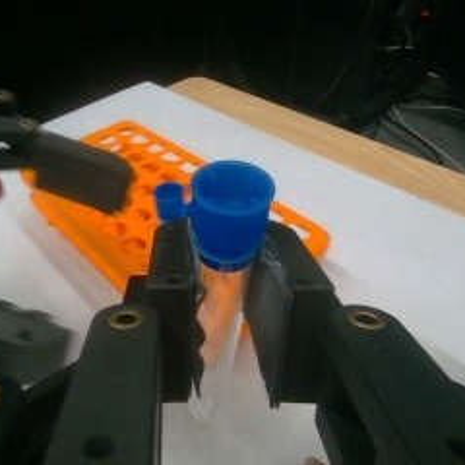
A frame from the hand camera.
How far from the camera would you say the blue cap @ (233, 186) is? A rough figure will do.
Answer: 8cm
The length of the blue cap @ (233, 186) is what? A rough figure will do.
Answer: 2cm
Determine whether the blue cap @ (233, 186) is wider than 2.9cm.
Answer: No
